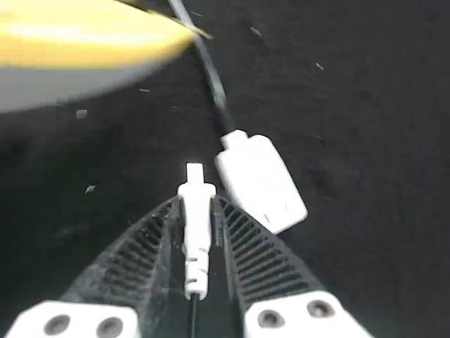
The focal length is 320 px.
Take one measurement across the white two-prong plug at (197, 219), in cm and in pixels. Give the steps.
True span ≈ 5.3 cm
Opposite edges: (197, 163), (197, 293)
Apparent span = 293 − 163 = 130 px
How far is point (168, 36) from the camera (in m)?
0.10
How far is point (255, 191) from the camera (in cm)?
15.9
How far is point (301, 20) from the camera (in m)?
0.20
